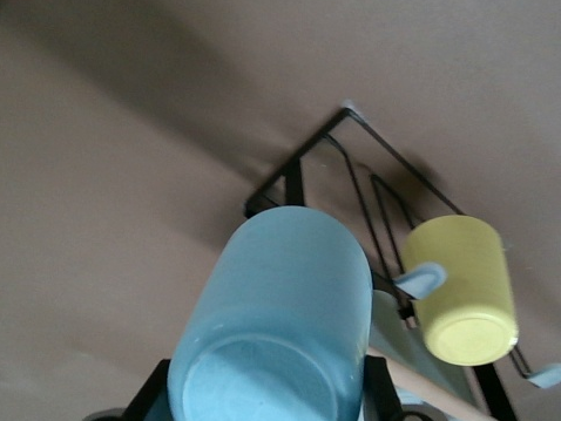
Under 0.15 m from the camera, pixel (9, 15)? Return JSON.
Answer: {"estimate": false}
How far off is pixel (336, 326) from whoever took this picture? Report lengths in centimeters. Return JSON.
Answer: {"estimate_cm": 12.9}
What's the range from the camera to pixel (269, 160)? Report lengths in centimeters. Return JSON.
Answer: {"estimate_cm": 38.8}
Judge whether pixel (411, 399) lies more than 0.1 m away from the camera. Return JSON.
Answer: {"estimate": true}
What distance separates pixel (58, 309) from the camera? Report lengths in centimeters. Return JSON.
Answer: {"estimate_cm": 49.5}
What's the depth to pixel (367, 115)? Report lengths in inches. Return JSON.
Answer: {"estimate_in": 14.3}
